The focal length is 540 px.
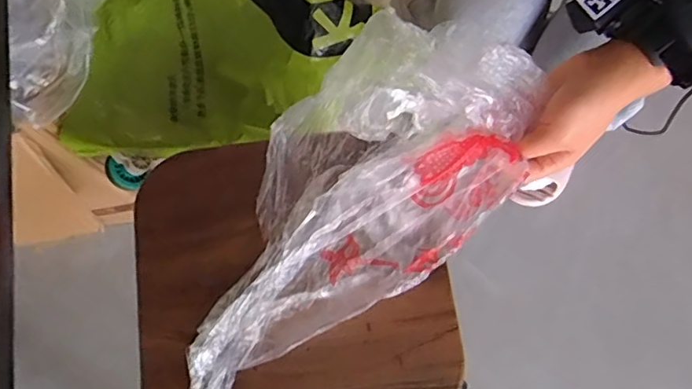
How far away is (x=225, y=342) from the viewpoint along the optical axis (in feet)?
1.398

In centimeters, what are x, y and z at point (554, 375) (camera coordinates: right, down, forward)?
(33.6, 29.1, 85.7)

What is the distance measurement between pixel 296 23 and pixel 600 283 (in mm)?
656

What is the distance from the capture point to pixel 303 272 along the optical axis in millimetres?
449

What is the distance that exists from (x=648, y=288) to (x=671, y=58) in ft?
2.065

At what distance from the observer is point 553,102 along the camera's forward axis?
420mm

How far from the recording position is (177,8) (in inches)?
25.87

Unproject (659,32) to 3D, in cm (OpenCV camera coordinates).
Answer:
(22.5, -11.6, 38.7)

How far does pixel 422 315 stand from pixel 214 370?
0.175 m

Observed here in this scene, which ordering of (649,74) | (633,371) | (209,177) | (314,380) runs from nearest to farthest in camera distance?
(649,74)
(314,380)
(209,177)
(633,371)

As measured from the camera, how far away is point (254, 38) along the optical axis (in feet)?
2.029

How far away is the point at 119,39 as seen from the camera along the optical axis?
66.4 centimetres

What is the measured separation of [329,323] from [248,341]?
73 millimetres

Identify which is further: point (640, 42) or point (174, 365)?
point (174, 365)

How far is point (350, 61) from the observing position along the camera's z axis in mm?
425

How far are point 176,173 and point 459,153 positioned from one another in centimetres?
25.4

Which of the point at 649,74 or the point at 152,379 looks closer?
the point at 649,74

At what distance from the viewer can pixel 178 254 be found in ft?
1.575

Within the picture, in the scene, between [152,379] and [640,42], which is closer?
[640,42]

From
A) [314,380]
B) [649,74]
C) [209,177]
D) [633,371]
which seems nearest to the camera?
[649,74]

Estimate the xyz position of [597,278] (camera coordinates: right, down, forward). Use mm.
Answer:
(421, 141, 895)

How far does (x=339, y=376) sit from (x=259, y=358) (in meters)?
0.068

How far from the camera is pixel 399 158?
1.440ft
